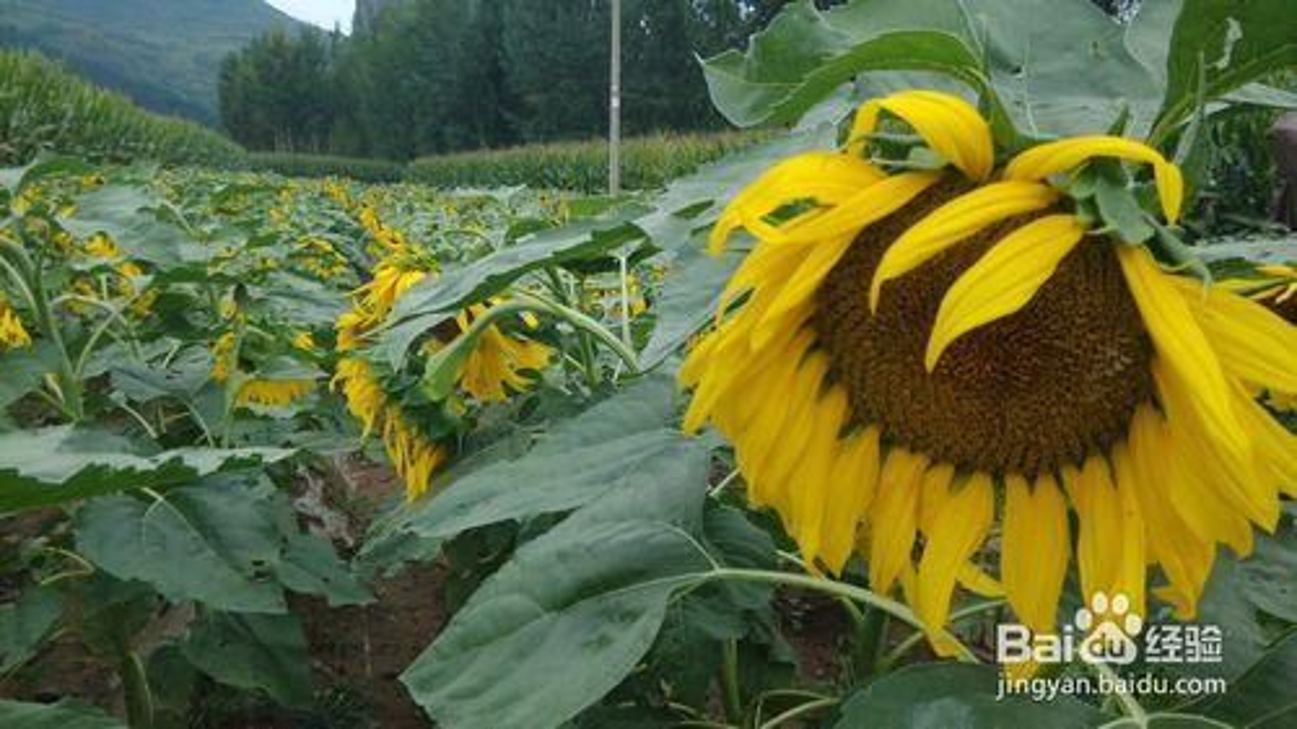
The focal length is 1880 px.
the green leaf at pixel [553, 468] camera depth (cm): 98
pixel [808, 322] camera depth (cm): 83
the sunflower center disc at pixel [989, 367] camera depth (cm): 80
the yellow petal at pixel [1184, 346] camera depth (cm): 74
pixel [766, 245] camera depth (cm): 80
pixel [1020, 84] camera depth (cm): 90
